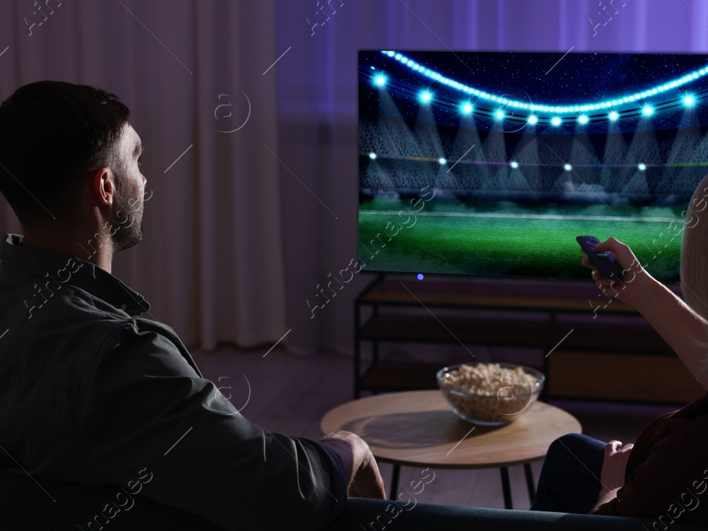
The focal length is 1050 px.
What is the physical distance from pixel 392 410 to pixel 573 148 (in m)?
1.39

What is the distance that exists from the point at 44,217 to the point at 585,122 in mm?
2462

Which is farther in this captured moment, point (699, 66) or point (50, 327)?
point (699, 66)

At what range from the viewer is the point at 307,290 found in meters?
4.52

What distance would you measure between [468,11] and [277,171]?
102 cm

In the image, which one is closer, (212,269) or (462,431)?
(462,431)

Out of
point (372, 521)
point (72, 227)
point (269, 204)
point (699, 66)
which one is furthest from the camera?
point (269, 204)

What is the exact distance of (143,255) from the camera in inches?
182

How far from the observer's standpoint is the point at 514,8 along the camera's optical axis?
162 inches

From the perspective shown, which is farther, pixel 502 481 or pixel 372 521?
pixel 502 481

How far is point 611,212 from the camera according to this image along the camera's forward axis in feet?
12.1

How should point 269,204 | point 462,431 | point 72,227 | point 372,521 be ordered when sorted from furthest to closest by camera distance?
point 269,204
point 462,431
point 72,227
point 372,521

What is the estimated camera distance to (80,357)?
4.40 feet

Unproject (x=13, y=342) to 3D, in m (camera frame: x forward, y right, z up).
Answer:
(1.42, -0.46, -0.10)

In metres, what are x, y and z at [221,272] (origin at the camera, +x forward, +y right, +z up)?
(4.59, -0.58, -0.03)

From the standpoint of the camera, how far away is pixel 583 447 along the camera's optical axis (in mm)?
2062

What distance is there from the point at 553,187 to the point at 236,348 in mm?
1638

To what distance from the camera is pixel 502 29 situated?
4.15 metres

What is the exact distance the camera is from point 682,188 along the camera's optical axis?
3.63 meters

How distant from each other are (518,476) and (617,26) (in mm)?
1846

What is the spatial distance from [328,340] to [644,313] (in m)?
2.77

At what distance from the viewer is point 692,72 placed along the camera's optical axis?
351cm

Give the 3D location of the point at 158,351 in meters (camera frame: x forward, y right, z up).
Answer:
(1.35, -0.25, -0.11)
